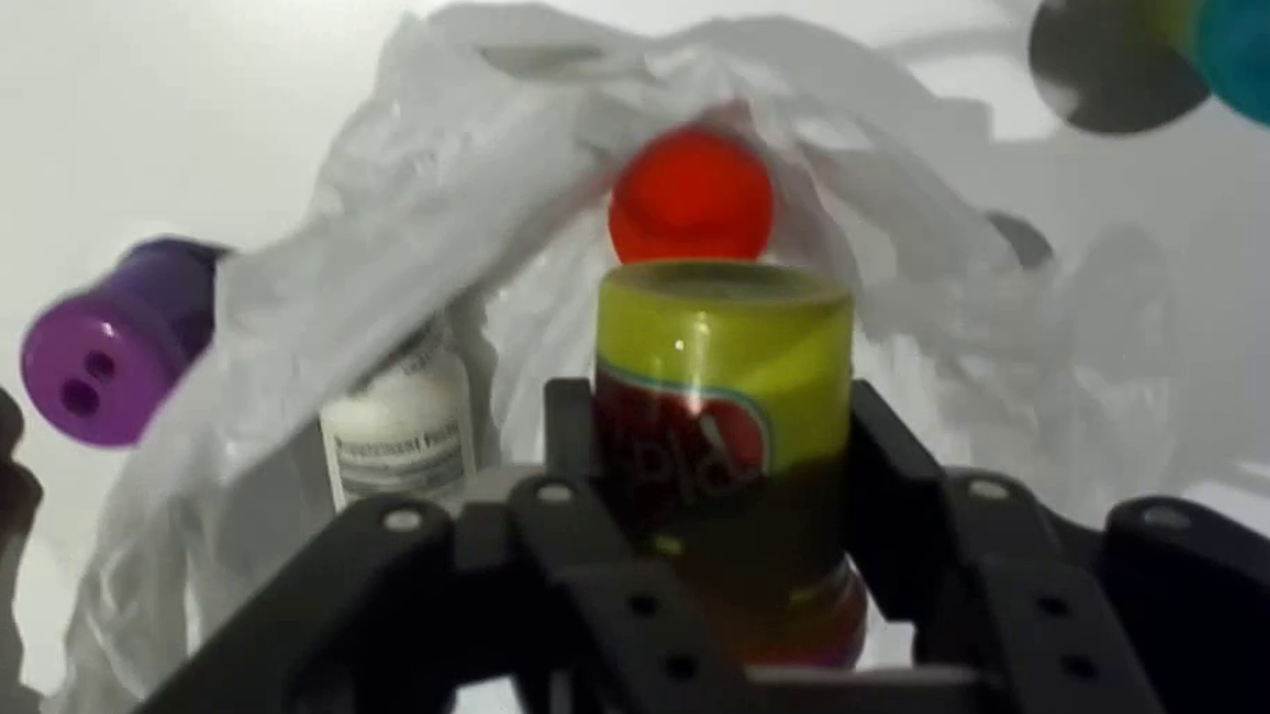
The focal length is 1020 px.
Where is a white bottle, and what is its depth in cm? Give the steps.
Location: (395, 428)
Edge pixels: (322, 426), (468, 409)
Size in pixels = sqrt((468 - 322)**2 + (426 - 409)**2) = 147 px
True size ~ 4.3 cm
Depth = focal length * true size / size in pixels = 1020 * 4.3 / 147 = 29.8 cm
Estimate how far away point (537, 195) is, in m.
0.231
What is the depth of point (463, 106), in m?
0.239
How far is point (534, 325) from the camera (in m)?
0.316
